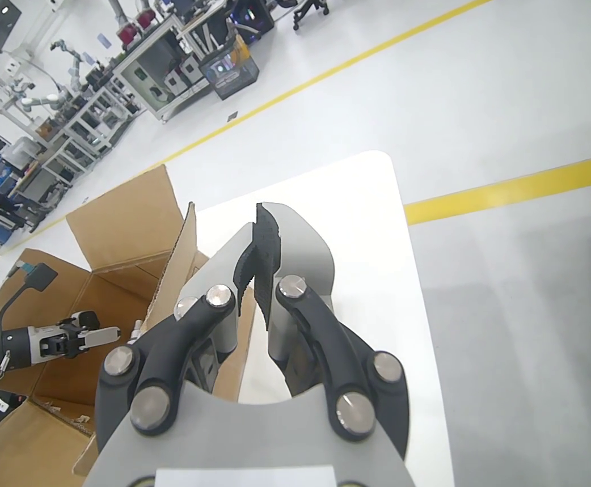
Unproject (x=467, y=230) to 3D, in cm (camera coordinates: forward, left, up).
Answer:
(100.6, -59.8, 4.5)

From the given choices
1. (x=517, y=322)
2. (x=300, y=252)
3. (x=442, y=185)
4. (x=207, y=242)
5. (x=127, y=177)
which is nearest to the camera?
(x=300, y=252)

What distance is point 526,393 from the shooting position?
0.732 m

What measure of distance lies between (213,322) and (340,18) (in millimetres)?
3356

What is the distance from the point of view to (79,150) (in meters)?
4.000

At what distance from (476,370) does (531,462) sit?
0.227 meters

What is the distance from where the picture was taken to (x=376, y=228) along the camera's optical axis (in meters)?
0.429

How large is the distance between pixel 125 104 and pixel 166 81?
1.942 metres

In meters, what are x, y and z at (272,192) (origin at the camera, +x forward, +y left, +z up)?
(0.598, 0.056, 0.112)

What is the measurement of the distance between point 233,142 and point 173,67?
168.9 centimetres

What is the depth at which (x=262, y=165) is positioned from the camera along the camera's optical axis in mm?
1795

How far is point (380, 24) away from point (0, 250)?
22.041ft

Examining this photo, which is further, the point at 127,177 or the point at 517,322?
the point at 127,177

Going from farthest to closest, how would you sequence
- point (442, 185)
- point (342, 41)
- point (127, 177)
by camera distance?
point (127, 177) > point (342, 41) > point (442, 185)

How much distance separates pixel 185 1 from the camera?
2229 millimetres

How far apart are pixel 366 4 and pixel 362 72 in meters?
1.275

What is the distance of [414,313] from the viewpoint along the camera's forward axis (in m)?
0.349

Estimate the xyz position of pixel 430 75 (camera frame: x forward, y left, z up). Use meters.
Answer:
(1.508, -0.753, 0.938)

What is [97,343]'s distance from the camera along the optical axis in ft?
1.243

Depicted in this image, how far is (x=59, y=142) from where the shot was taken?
3.818 m

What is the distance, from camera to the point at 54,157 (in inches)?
145.62

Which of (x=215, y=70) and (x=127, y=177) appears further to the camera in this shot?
(x=127, y=177)

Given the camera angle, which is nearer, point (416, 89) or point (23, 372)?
point (23, 372)
